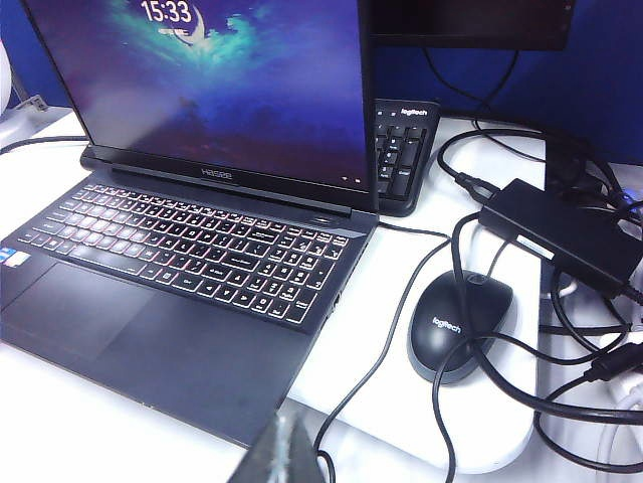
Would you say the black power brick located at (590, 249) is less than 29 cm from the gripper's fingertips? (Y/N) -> N
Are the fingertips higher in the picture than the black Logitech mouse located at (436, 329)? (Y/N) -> N.
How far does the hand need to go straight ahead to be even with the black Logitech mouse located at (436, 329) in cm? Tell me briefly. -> 18.1 cm.
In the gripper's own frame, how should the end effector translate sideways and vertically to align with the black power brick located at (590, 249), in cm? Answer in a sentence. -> Aligning the claw with the black power brick located at (590, 249) in the tool frame takes 22.7 cm to the right and 12.9 cm down.
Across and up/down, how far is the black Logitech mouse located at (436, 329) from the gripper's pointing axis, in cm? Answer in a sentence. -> Shift 8.2 cm to the right and 14.0 cm down.
